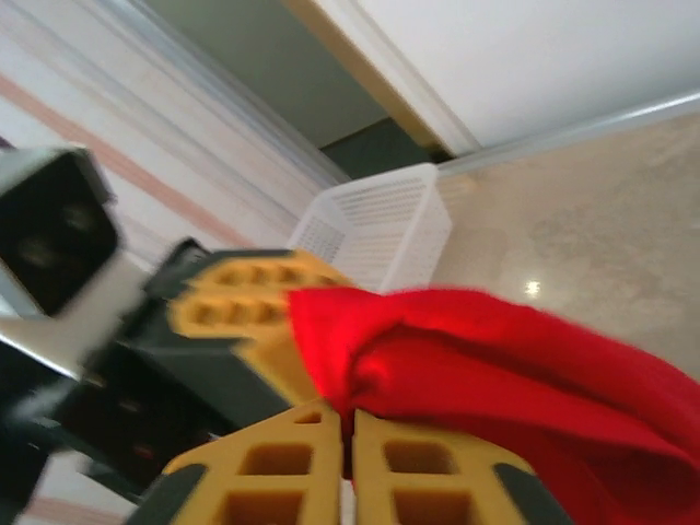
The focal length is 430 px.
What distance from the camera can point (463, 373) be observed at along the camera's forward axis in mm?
79

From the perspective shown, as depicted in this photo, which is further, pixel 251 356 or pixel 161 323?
pixel 161 323

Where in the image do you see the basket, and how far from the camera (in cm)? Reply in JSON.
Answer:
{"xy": [377, 224], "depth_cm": 82.4}

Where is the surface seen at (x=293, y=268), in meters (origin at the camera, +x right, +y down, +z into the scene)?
(-0.019, 0.003, 0.153)

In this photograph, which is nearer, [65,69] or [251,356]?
[251,356]

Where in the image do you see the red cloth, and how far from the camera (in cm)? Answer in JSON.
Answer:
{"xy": [492, 366], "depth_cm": 8.3}

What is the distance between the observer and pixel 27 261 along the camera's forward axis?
0.407 ft

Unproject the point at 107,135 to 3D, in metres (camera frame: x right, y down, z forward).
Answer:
(-0.411, -0.214, 0.734)

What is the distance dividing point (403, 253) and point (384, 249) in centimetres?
21.6

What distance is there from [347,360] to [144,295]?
12.7 centimetres

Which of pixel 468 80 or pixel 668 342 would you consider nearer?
pixel 668 342

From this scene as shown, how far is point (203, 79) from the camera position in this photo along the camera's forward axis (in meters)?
0.825

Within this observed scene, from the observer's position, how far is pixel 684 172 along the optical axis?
451 mm

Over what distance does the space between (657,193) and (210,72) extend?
749mm

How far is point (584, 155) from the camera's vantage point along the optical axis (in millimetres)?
563

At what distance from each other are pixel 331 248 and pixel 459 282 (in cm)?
34.2

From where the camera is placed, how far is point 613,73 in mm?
585

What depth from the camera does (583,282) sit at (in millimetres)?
467

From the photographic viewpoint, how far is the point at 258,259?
0.160 m
